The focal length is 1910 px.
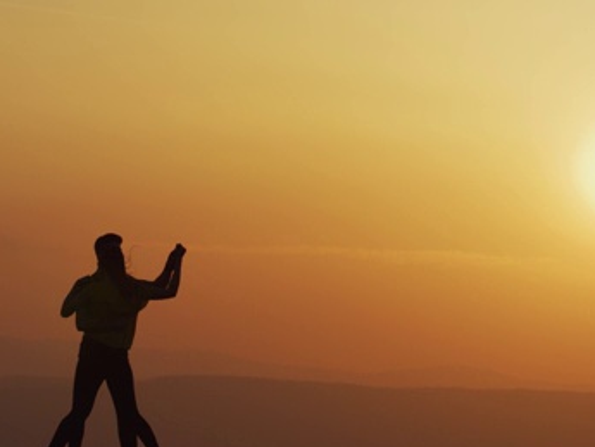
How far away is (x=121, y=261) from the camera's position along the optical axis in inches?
963

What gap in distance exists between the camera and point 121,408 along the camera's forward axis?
24658 millimetres

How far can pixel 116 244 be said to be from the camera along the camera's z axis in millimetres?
24461

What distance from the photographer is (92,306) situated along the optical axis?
2434 centimetres

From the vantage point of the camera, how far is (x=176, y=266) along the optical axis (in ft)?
80.4

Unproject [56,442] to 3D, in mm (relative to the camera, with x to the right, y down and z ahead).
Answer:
(-3052, 2771, 24309)

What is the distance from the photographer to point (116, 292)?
955 inches

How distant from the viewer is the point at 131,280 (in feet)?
79.9

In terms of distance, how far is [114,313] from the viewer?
24344mm

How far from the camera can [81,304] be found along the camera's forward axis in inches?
960
